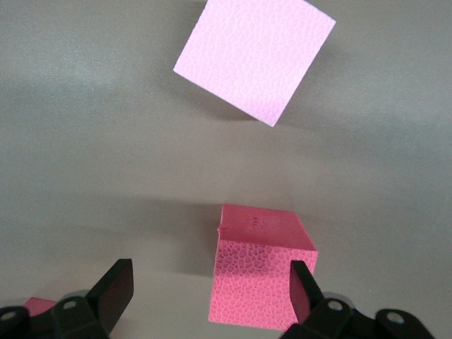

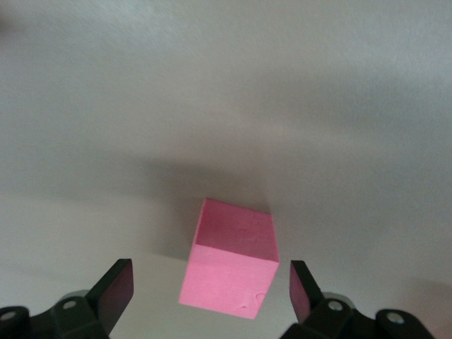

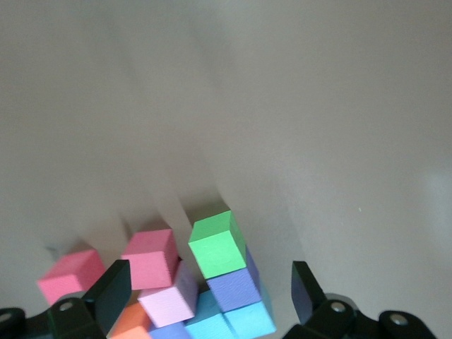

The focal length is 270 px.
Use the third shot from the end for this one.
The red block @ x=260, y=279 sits 6.6 in from the camera.
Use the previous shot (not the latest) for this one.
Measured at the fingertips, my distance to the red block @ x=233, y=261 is 1.0 in.
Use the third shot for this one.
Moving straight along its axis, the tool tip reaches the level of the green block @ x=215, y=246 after 7.4 in.
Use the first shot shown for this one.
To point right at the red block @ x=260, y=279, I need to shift 1.2 in to the right and 0.1 in down.
